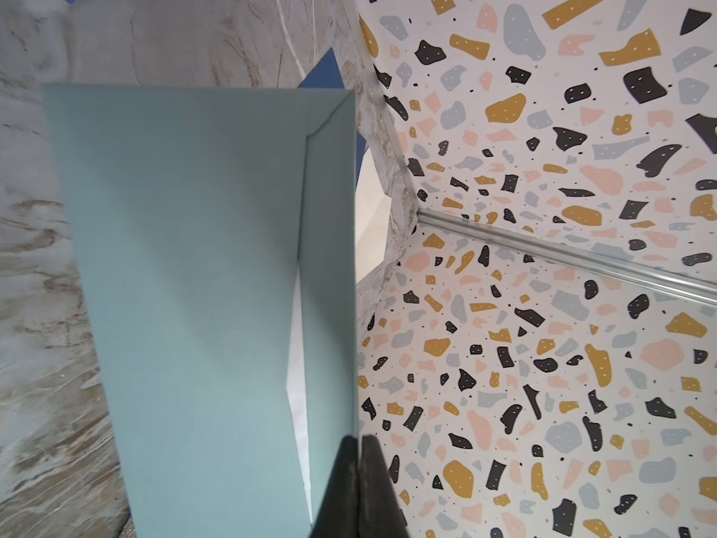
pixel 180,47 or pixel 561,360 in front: pixel 180,47
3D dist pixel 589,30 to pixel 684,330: 0.557m
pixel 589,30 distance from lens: 0.305m
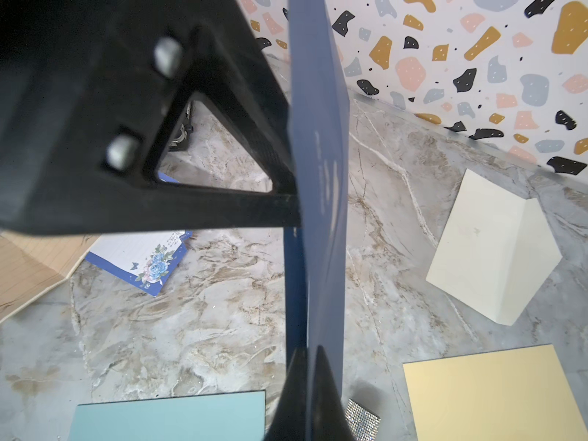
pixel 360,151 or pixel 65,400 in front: pixel 65,400
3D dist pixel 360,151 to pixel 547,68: 0.288m
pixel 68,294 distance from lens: 0.361m
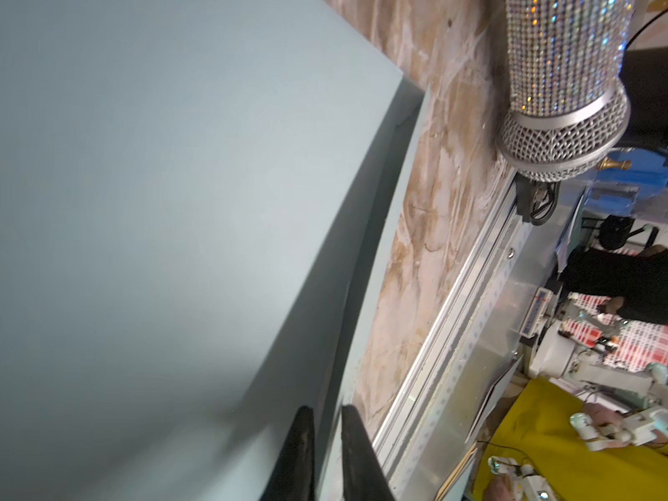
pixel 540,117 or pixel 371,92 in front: pixel 371,92
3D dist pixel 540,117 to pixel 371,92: 0.096m
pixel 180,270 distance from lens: 0.063m
